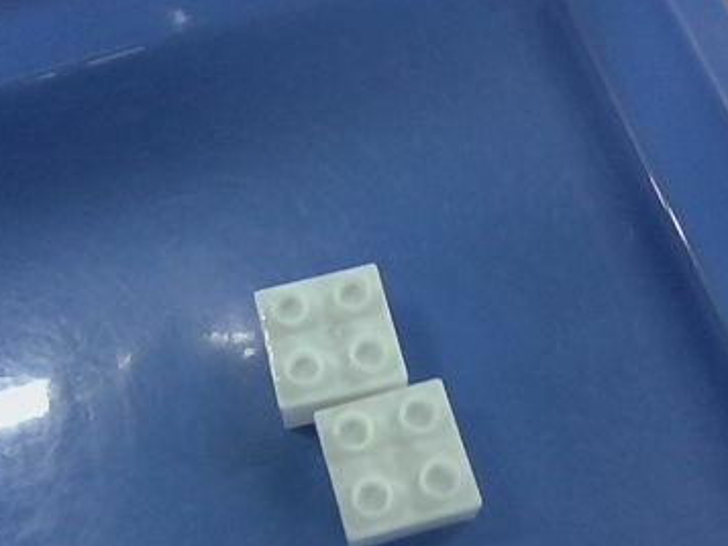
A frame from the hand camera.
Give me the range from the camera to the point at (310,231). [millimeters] 264
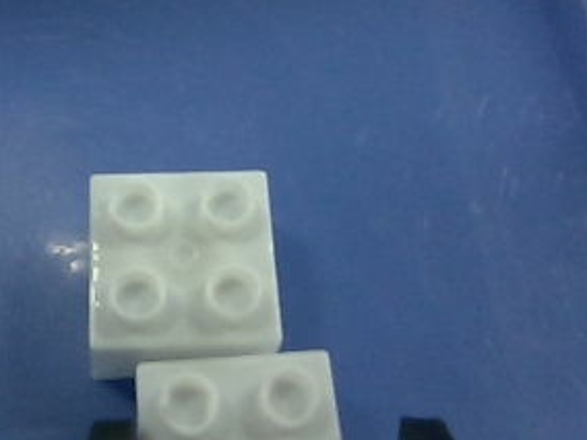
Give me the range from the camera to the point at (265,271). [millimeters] 165
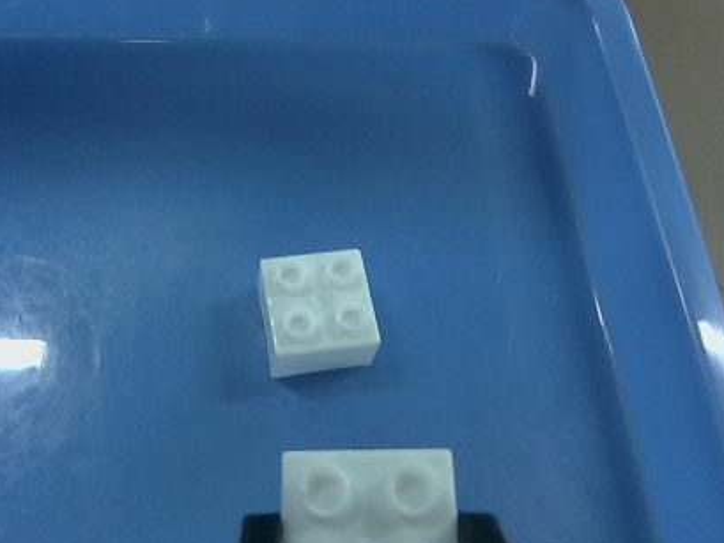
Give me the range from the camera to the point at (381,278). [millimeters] 276
